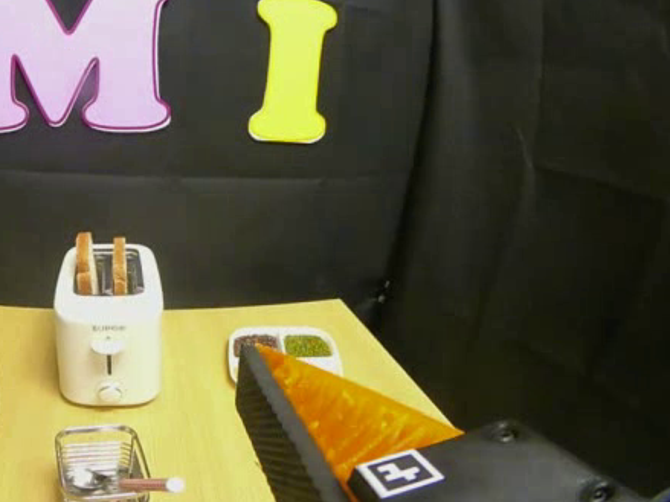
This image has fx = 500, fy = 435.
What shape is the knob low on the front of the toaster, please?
It is round.

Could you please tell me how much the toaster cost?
Sorry, I can't tell its price.

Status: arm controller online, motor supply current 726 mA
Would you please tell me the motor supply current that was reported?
The reported motor supply current is 726 mA.

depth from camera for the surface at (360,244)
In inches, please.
41.4

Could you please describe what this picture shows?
A light wooden table holds a white toaster with bread in it, a small wire basket and a divided white dish, with a black and orange gripper in front and large letters on a black backdrop.

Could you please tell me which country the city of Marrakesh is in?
Marrakesh is in Morocco.

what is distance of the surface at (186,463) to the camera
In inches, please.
18.7

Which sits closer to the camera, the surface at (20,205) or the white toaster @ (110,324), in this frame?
white toaster @ (110,324)

